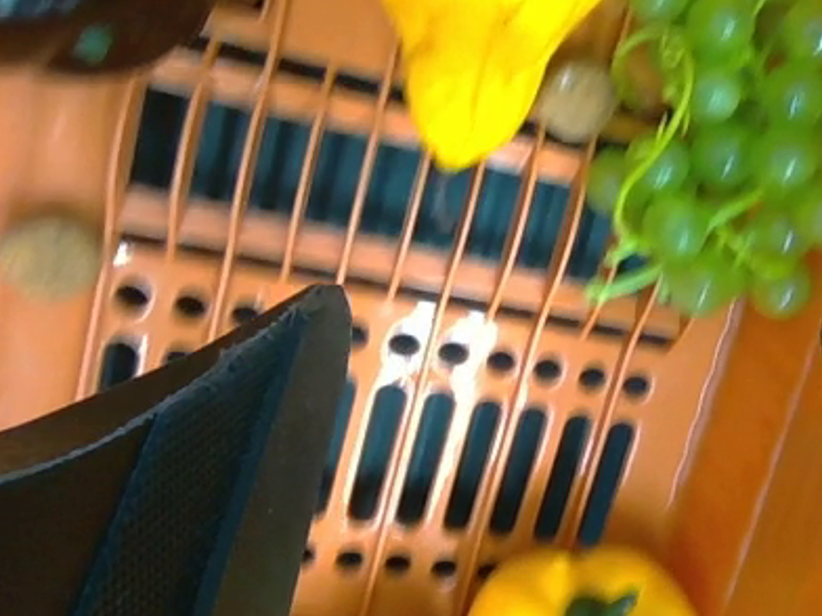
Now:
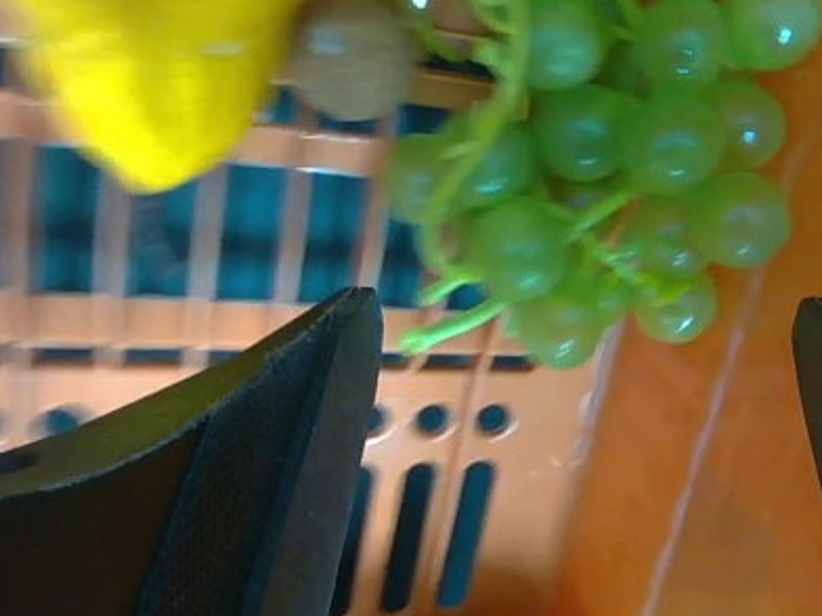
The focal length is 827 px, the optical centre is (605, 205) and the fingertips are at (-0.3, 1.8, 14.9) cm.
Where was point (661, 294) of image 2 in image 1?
[772, 272]
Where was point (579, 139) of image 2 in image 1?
[721, 157]
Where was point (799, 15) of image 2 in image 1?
out of view
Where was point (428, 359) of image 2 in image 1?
[596, 323]
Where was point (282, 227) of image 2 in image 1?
[511, 211]
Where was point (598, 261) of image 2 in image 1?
[728, 246]
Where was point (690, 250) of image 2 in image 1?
[794, 233]
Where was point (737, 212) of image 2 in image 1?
out of view
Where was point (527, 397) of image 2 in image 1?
[663, 372]
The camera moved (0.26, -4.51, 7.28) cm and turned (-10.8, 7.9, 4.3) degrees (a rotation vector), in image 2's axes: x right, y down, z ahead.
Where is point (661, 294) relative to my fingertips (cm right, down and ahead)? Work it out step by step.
In image 1: (772, 272)
Lens distortion: small
Corrected for the turn = (772, 272) rotated by (10.8, -7.9, -4.3) degrees = (655, 107)
Disparity in y = 107 − 294 = -187 px
Pixels from centre = 107 − 205 = -98 px
Depth = (focal length × move down − pixels from centre × move ahead) ÷ disparity = (827 × (-4.51) − (-98) × 7.28) ÷ (-187) = (-3729.77 − (-713.44)) ÷ (-187) = -3016.33 ÷ (-187) = 16.1 cm
Right of the camera = (x − centre x) × depth ÷ focal length = (661 − 605) × 16.1 ÷ 827 = 1.1 cm
Down from the camera = (y − centre y) × depth ÷ focal length = (294 − 205) × 16.1 ÷ 827 = 1.7 cm
Offset = (right, down, depth) − fingertips = (1.1, 1.7, 16.1) − (-0.3, 1.8, 14.9) = (1.4, -0.1, 1.2) cm
Between the fingers? maybe
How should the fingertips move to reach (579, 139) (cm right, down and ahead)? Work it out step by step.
In image 1: (721, 157)
Lens distortion: small
Corrected for the turn = (721, 157) rotated by (10.8, -7.9, -4.3) degrees = (598, -6)
Disparity in y = -6 − 139 = -145 px
Pixels from centre = -6 − 205 = -211 px
Depth = (focal length × move down − pixels from centre × move ahead) ÷ disparity = (827 × (-4.51) − (-211) × 7.28) ÷ (-145) = (-3729.77 − (-1536.08)) ÷ (-145) = -2193.69 ÷ (-145) = 15.1 cm
Right of the camera = (x − centre x) × depth ÷ focal length = (579 − 605) × 15.1 ÷ 827 = -0.5 cm
Down from the camera = (y − centre y) × depth ÷ focal length = (139 − 205) × 15.1 ÷ 827 = -1.2 cm
Offset = (right, down, depth) − fingertips = (-0.5, -1.2, 15.1) − (-0.3, 1.8, 14.9) = (-0.2, -3.0, 0.2) cm
Between the fingers? no
